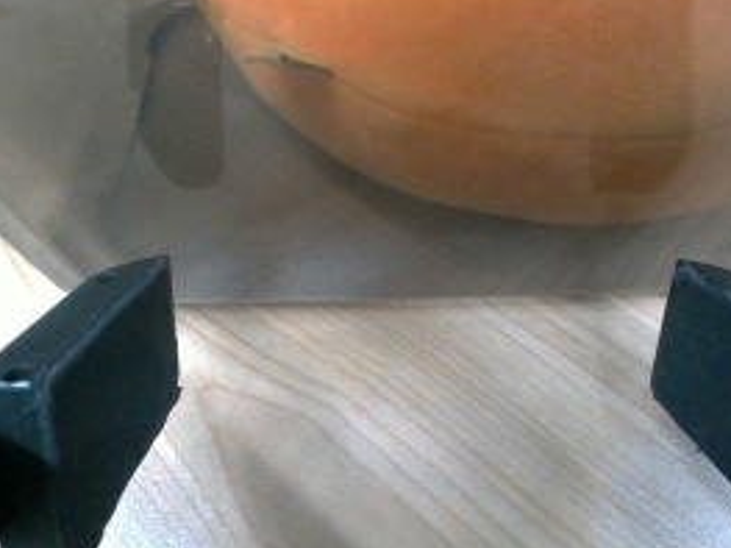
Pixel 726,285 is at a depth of 3.1in.
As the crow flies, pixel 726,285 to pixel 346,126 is 2.1in.
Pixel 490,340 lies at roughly 5.1in from the camera.
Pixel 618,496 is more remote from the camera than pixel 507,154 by 1.4in.
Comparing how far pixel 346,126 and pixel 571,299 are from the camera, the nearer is pixel 346,126.
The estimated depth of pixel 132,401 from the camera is 3.0in.
